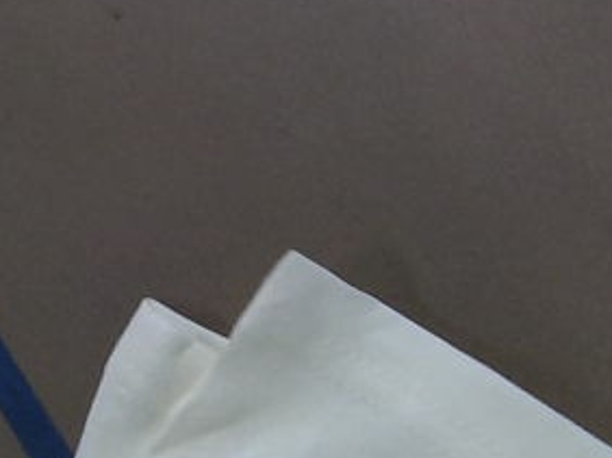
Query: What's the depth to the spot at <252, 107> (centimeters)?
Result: 23.7 centimeters
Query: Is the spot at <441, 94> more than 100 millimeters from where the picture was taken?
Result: yes
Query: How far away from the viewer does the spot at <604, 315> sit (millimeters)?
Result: 221 millimeters
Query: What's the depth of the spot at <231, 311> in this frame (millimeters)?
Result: 233 millimeters
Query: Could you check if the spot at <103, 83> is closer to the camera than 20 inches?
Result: yes
